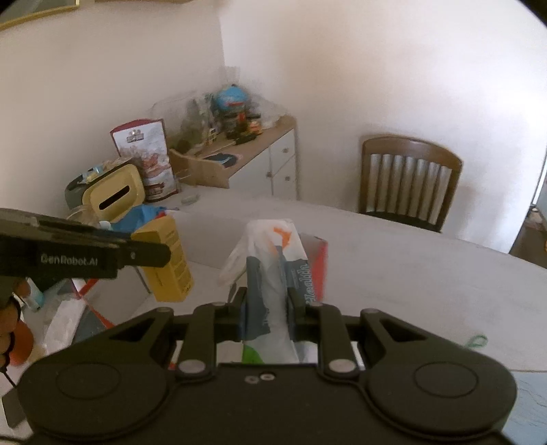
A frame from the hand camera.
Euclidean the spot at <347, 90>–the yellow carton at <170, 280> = 41 inches
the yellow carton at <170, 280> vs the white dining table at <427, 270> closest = the yellow carton
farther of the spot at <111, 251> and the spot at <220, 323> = the spot at <111, 251>
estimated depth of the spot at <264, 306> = 5 inches
